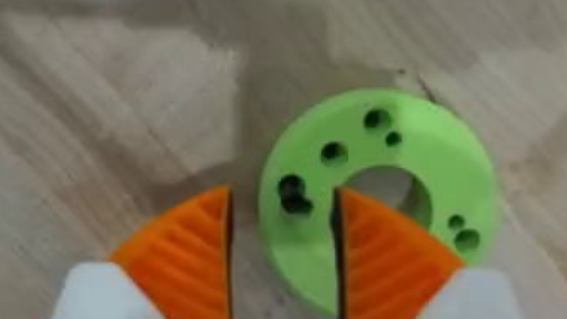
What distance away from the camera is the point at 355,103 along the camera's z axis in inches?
8.42

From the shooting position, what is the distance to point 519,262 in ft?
0.835

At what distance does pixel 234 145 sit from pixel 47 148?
0.070m

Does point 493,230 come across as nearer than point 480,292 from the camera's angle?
No

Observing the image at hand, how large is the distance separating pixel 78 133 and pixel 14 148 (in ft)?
0.080

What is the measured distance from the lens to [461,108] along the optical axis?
0.781 feet

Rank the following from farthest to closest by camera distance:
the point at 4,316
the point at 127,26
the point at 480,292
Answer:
the point at 4,316
the point at 127,26
the point at 480,292

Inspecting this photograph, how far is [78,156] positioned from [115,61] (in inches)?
1.53

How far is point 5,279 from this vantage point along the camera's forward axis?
0.784 feet

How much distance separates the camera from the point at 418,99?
21.6 cm

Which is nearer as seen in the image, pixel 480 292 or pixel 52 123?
pixel 480 292

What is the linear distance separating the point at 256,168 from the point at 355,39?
0.201 ft

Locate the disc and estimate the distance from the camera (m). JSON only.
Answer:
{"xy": [404, 138], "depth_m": 0.218}

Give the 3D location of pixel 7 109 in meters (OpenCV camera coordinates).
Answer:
(-0.101, -0.018, 0.225)

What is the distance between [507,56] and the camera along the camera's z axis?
235mm

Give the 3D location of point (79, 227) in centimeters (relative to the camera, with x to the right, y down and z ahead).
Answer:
(-7.9, 2.7, 23.6)

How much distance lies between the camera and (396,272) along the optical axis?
164 mm

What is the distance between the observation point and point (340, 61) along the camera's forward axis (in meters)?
0.231
